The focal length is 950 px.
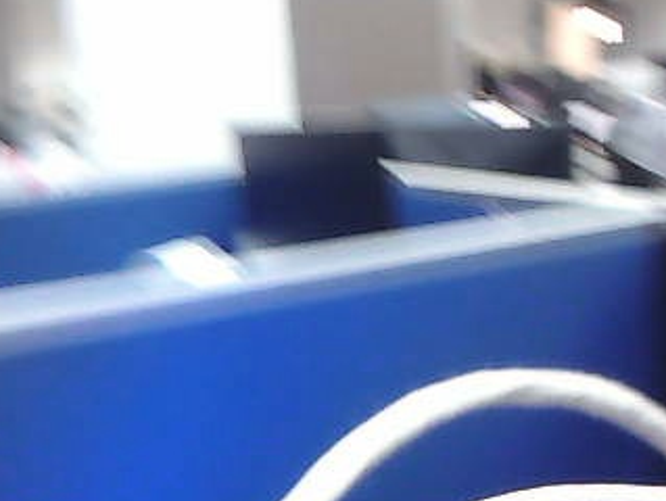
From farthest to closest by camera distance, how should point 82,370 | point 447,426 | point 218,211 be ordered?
point 218,211, point 447,426, point 82,370

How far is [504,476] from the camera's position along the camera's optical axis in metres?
0.818

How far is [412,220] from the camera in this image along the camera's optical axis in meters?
1.214

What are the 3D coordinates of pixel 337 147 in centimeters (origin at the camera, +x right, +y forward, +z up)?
(0.5, 109.8, 12.0)

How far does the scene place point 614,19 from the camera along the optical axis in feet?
20.604

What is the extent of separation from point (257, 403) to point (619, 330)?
32.8 cm

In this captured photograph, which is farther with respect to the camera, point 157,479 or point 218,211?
point 218,211

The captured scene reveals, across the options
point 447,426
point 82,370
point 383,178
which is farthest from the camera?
point 383,178

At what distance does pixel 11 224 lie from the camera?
5.780 ft

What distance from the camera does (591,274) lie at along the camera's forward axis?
2.693ft

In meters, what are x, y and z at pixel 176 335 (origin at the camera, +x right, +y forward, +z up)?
(-0.117, 0.703, -0.063)

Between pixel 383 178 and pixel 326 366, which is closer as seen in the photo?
pixel 326 366

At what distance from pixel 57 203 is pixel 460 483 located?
1.169 meters

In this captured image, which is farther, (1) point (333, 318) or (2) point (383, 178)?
(2) point (383, 178)

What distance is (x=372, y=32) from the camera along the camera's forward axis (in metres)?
3.251

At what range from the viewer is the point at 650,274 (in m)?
0.841

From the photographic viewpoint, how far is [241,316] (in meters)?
0.719

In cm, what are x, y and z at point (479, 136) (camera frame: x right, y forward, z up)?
(22.2, 145.6, 17.3)

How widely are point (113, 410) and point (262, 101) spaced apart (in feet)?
8.381

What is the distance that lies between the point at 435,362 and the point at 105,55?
8.082 ft

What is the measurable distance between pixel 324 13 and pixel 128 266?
172.3 cm

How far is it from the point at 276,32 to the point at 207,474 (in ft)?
8.506

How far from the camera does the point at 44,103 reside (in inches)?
225.77
